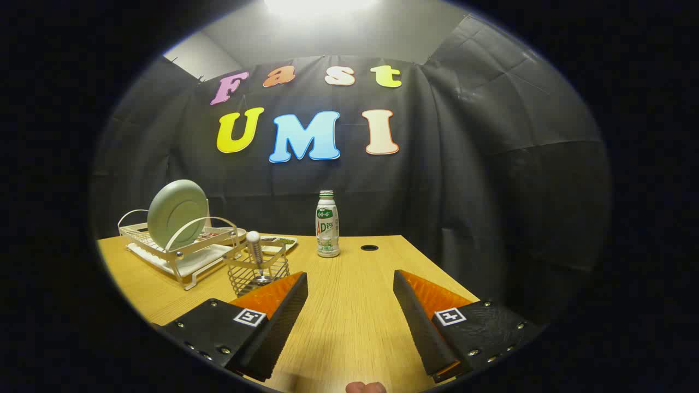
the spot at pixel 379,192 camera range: 818 mm
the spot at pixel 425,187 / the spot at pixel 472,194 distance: 237 mm
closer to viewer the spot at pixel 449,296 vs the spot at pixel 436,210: the spot at pixel 449,296
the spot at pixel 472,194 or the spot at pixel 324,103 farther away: the spot at pixel 324,103
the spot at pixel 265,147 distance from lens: 776 mm
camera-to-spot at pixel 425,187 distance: 803 mm
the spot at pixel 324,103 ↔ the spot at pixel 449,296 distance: 998 mm
